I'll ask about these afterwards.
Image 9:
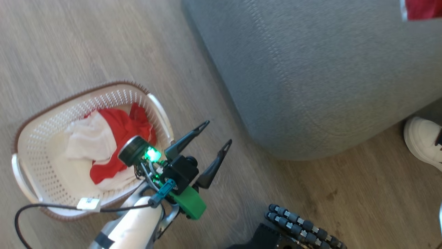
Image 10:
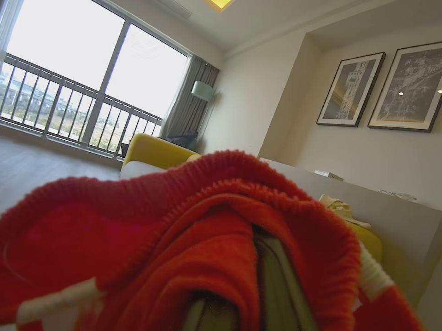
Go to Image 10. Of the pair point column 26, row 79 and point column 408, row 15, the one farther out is point column 26, row 79.
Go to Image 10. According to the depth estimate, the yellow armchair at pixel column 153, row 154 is 247cm from the camera.
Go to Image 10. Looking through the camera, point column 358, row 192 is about 108cm away.
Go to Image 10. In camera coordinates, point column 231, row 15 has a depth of 252cm.
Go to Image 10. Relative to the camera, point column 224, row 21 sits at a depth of 267cm.
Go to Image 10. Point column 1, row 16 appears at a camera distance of 241cm.
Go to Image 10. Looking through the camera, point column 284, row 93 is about 200cm away.
